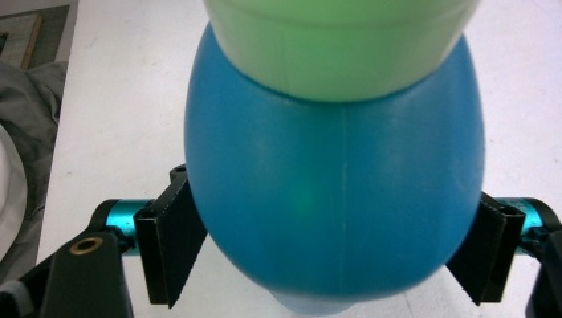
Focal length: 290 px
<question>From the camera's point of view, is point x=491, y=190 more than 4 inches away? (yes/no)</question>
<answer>Yes.</answer>
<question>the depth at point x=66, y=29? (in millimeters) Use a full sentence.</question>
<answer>From the lens, point x=66, y=29 is about 1480 millimeters away.</answer>
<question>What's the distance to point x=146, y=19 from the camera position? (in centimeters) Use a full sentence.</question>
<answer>The estimated depth of point x=146, y=19 from the camera is 31.8 centimeters.</answer>
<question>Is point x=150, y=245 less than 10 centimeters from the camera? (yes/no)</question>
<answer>Yes.</answer>
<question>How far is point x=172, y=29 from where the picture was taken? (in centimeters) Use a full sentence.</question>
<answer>Along the camera's viewing axis, point x=172, y=29 is 30.6 centimeters out.</answer>
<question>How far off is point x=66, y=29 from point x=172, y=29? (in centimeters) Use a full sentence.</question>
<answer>The vector from point x=172, y=29 to point x=66, y=29 has a length of 162.6 centimeters.</answer>
